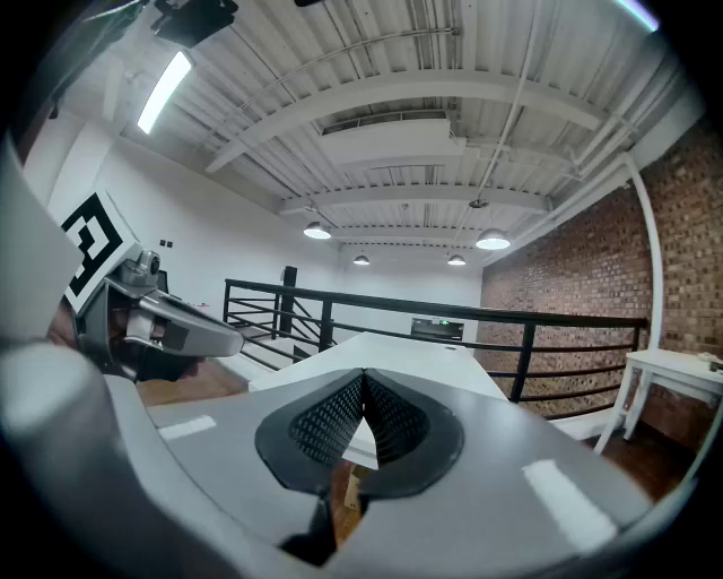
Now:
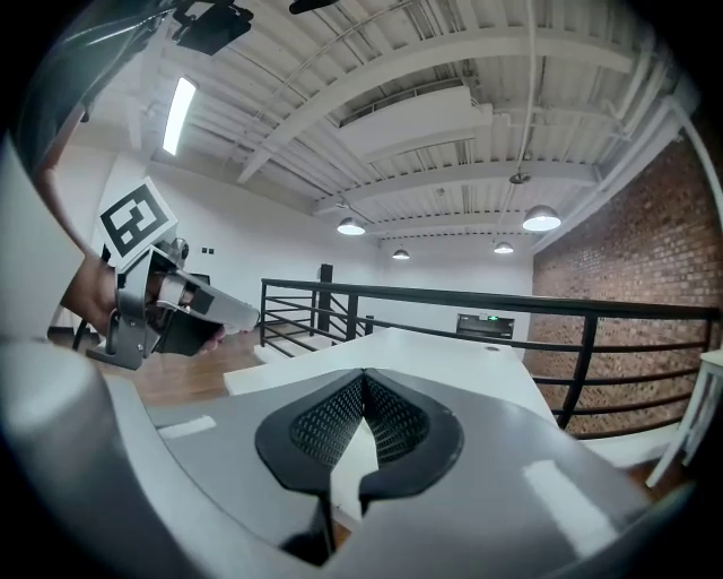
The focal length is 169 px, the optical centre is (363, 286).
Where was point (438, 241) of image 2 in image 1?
[398, 250]
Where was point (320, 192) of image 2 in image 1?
[288, 192]
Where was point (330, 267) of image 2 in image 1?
[294, 270]
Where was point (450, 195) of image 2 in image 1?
[413, 209]
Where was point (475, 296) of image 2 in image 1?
[436, 306]
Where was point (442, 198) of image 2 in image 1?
[405, 212]
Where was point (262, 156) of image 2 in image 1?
[237, 149]
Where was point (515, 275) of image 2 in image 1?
[465, 284]
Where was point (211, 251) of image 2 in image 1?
[170, 244]
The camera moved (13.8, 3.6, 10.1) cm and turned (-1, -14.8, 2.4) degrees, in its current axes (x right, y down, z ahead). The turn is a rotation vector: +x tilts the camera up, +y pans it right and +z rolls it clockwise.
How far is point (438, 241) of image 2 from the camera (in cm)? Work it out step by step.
In image 1: (398, 250)
Lens distortion: small
Without the rotation = (398, 250) rotated by (1, 14.8, -2.4) degrees = (446, 241)
Shift in x = 446 - 438 = 8 px, too small to triangulate
Estimated depth ≈ 552.7 cm
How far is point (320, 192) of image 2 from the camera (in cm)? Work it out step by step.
In image 1: (288, 192)
Lens distortion: too large to triangulate
Estimated depth ≈ 373.3 cm
